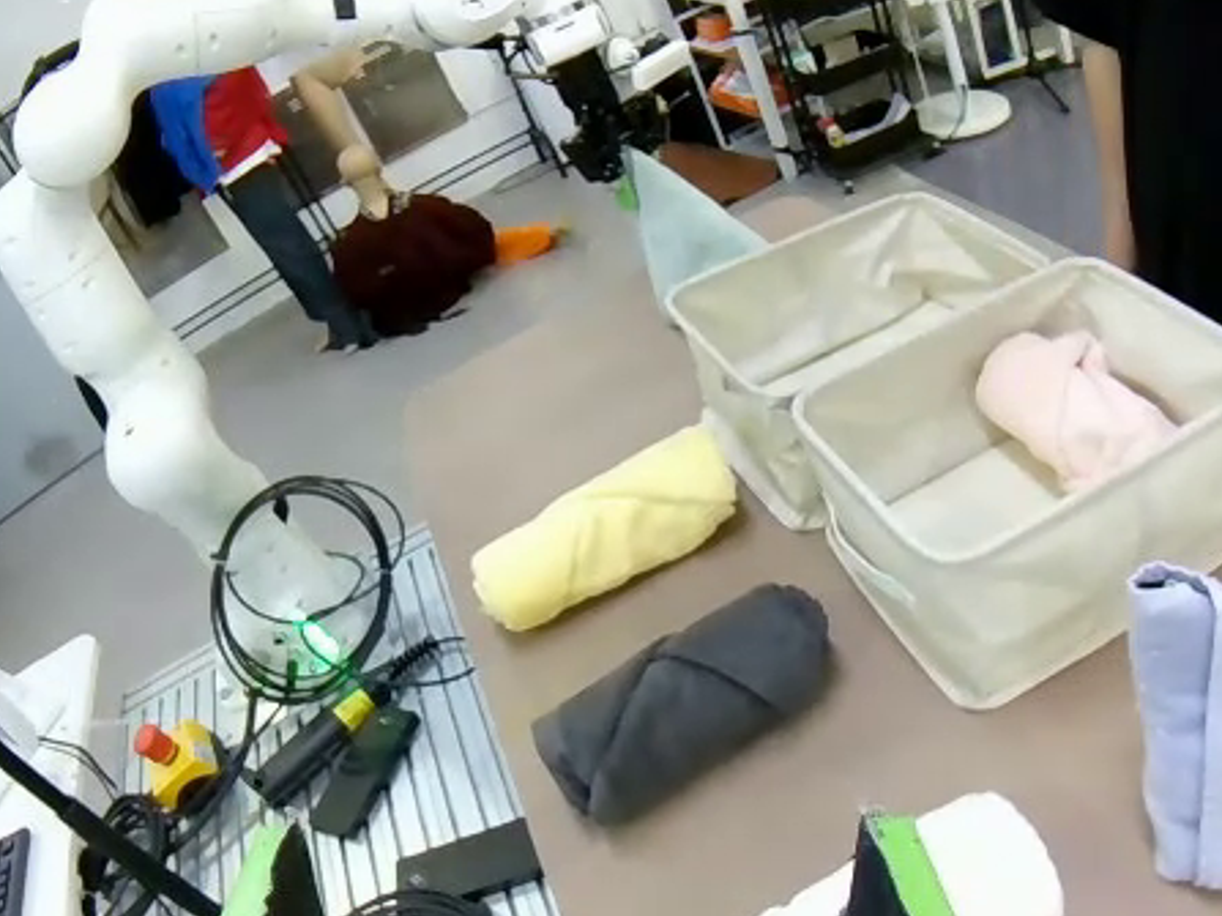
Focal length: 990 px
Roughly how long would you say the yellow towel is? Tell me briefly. Probably 22.0 cm.
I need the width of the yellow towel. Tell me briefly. Somewhere near 8.3 cm.
